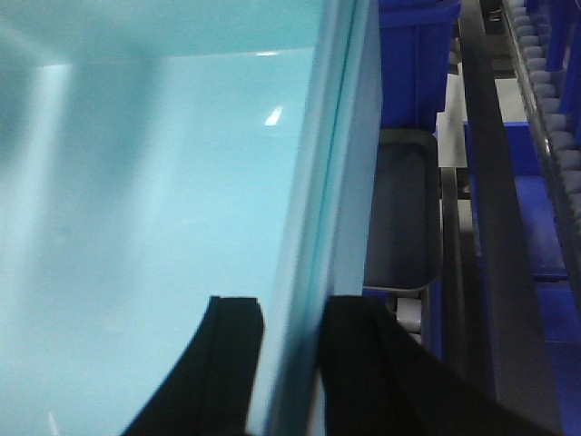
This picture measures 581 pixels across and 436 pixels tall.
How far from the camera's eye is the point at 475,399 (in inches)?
2.76

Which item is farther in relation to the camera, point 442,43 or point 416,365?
point 442,43

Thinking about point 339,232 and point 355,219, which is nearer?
point 339,232

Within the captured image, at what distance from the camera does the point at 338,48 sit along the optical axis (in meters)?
0.153

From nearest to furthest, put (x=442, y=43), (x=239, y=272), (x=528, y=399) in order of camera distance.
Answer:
(x=239, y=272) → (x=528, y=399) → (x=442, y=43)

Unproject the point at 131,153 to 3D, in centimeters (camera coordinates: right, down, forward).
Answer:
(-8.8, -2.7, 24.9)

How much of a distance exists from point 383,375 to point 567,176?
1.411 feet

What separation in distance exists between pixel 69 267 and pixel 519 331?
1.051 ft

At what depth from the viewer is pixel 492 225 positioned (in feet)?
1.399

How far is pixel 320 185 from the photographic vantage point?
0.435ft

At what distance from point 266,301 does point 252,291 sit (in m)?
0.014

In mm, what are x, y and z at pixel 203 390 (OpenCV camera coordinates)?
(-15, 32, 76)

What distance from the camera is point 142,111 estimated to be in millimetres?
254

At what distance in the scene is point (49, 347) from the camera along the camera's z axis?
0.772ft

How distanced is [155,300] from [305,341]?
142 millimetres

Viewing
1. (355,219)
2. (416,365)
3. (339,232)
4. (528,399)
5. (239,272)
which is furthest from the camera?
(528,399)

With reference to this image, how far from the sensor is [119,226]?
24.2 centimetres

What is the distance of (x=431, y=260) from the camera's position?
0.453 metres

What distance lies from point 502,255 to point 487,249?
14mm

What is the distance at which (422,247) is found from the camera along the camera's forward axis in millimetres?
462

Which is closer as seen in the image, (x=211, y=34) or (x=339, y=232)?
(x=339, y=232)

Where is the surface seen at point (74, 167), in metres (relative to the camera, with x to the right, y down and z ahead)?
(-0.123, -0.020, 0.258)

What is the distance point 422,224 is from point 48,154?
1.178ft
